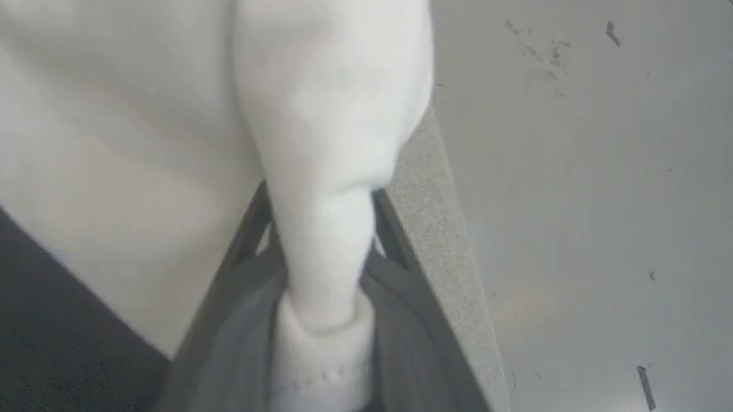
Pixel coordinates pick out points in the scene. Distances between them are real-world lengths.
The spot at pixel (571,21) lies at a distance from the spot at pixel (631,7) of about 25.8 cm.
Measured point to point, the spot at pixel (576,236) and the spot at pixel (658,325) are 25.5 cm apart.
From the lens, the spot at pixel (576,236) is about 99.5 cm away.
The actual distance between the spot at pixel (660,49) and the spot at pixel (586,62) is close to 31.9 cm.
